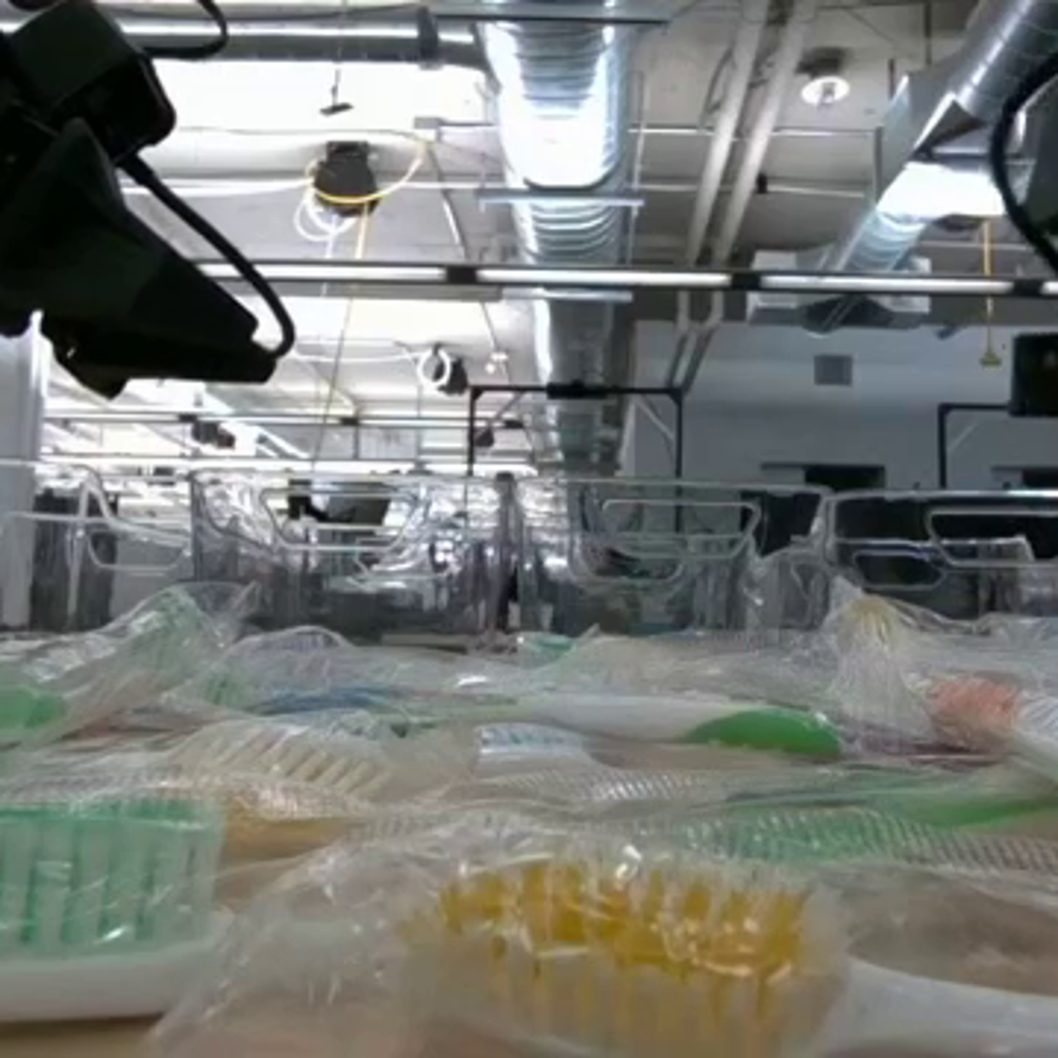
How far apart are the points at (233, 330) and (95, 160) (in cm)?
6.6
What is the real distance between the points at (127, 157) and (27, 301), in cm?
11.6
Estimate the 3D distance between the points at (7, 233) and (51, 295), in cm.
2.1
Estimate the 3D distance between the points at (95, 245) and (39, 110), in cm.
5.8
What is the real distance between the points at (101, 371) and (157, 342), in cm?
2.9
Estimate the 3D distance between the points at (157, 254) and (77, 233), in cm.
2.6
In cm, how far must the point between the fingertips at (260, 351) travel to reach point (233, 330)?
2.2
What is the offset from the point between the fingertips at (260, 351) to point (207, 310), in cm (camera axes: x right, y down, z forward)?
-1.0, -0.9, -2.4
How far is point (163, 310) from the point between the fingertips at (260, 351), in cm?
3.8
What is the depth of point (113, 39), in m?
0.333
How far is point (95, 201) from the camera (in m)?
0.308
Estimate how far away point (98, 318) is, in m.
0.311
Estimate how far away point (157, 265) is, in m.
0.315
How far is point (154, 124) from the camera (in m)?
0.375
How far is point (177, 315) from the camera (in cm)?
31.7
